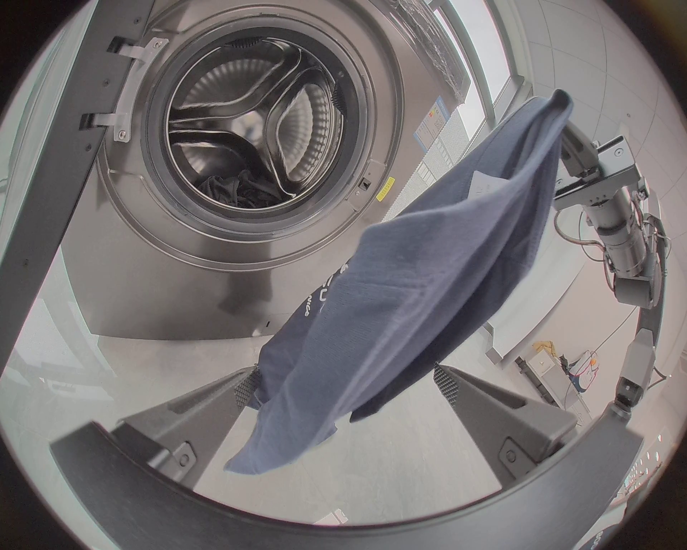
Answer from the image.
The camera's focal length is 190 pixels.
Input: How far apart, point to point, are the spot at (187, 253) and the spot at (342, 250), in mm? Roughly is fine. Leave out the unit.
Output: 302
Input: Give the depth of the spot at (342, 250) relative to the camera. In mm, please. Roughly is fine. Leave out the unit.
Output: 417
Input: Find out if the spot at (187, 253) is farther than 130 millimetres from the camera
Output: yes
Input: Is the spot at (422, 181) at less than 3400 millimetres from the camera?
Output: yes
